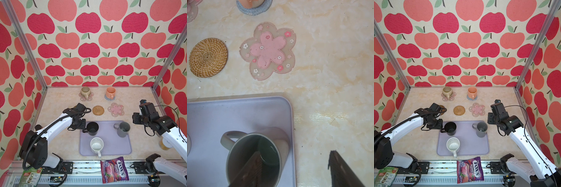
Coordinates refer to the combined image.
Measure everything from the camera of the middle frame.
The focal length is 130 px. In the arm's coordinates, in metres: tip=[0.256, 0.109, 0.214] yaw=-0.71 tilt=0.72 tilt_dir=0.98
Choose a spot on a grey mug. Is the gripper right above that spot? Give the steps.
Grey mug: pixel (241, 150)
Where the gripper would land: (303, 132)
Error right in the picture ≈ -0.097 m
Error up in the picture ≈ -0.017 m
Picture right, in the arm's axes = (cos(yaw), sin(yaw)) = (cos(-0.71), sin(-0.71)) = (0.758, -0.652)
Picture up, in the arm's axes = (-sin(yaw), cos(yaw)) = (0.652, 0.758)
Move = error right × picture right + error up × picture up = -0.097 × (0.758, -0.652) + (-0.017) × (0.652, 0.758) = (-0.085, 0.050) m
New position = tip + move = (0.256, 0.109) + (-0.085, 0.050) = (0.171, 0.159) m
Distance to move = √((-0.085)² + 0.050²) = 0.099 m
Lined up (within 0.02 m)? 0.099 ≥ 0.02, so no
